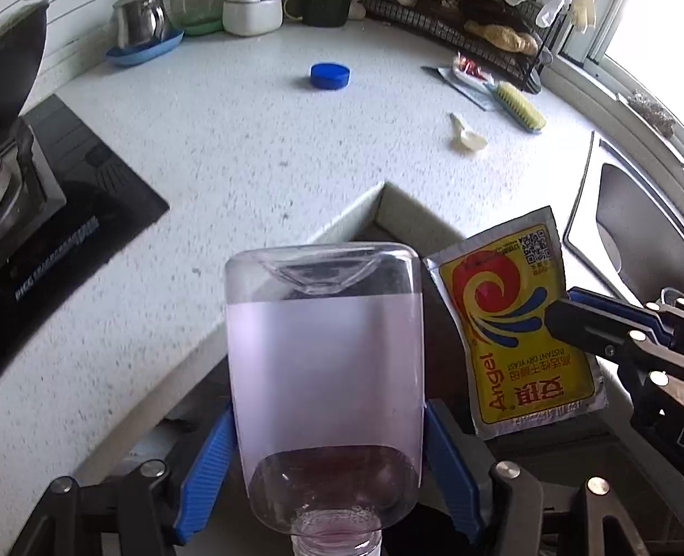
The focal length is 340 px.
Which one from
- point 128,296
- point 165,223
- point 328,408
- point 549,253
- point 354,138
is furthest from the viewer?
point 354,138

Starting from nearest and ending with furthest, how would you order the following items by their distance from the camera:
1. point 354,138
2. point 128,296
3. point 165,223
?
point 128,296 → point 165,223 → point 354,138

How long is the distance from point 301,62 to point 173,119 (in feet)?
0.62

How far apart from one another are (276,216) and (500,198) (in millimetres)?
196

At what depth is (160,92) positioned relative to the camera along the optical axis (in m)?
0.31

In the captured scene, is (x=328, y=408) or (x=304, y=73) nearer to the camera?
(x=328, y=408)

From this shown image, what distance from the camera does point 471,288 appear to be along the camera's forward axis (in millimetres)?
154

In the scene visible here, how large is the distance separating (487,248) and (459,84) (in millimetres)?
363

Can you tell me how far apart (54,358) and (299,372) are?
7.19 inches

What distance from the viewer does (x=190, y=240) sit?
0.21 m

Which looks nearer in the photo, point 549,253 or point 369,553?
point 369,553

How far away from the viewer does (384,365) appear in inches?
3.71

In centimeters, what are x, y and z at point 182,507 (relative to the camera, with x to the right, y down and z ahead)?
(-3.7, 5.2, 5.7)

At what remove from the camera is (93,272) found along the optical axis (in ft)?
0.60

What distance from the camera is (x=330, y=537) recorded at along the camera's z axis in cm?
9.2

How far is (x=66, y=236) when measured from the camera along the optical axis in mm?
191

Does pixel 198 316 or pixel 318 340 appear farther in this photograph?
pixel 198 316

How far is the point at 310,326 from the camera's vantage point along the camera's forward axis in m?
0.09

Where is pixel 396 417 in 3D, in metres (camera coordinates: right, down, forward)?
(0.017, 0.041, 0.093)

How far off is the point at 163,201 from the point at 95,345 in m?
0.11

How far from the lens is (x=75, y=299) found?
0.17m

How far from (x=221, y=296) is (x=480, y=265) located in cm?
14.5

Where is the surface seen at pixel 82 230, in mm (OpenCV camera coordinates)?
(-194, -42, 195)
